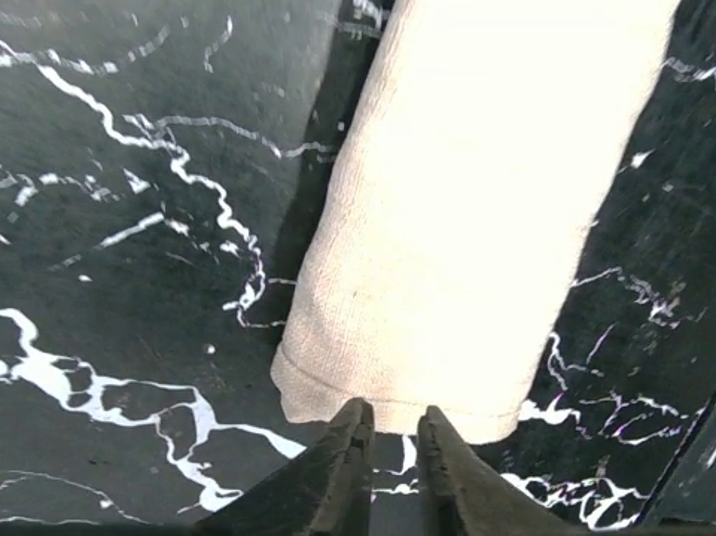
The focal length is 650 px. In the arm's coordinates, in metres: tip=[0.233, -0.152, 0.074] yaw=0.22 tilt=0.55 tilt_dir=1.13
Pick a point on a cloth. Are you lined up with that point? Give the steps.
Cloth: pixel (517, 67)
Spot straight below the gripper: (348, 346)
Gap right in the picture ~ 0.047 m
Gap up in the picture ~ 0.070 m
Picture right, in the arm's axes = (cos(yaw), sin(yaw)) = (cos(0.22), sin(0.22)) = (0.976, 0.218)
Picture up, in the arm's axes = (-sin(yaw), cos(yaw)) = (-0.218, 0.976)
Move = gap right * picture right + gap up * picture up = 0.047 * (0.976, 0.218) + 0.070 * (-0.218, 0.976) = (0.031, 0.079) m
Goal = tip + move = (0.233, -0.152) + (0.031, 0.079) = (0.264, -0.073) m
Distance to move = sqrt(0.031**2 + 0.079**2) = 0.085 m
Lined up (within 0.02 m)? 0.085 >= 0.02, so no
